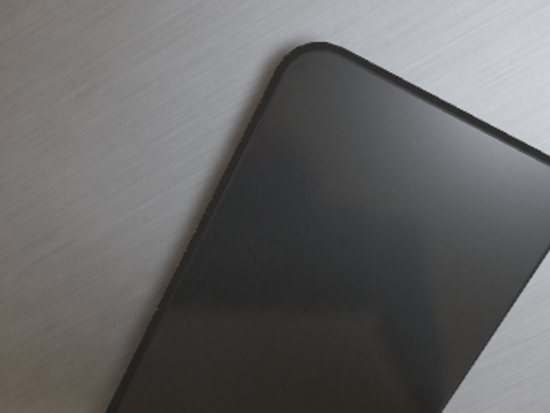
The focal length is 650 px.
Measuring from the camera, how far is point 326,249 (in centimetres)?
13.6

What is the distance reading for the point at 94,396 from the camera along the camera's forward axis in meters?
0.154

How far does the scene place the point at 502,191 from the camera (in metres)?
0.133

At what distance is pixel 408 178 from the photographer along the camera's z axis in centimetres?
13.3

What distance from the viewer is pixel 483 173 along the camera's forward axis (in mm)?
132

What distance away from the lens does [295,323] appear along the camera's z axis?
0.461ft

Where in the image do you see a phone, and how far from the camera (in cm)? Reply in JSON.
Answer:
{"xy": [307, 342], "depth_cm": 14.2}

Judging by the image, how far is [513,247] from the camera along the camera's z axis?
13.7 centimetres
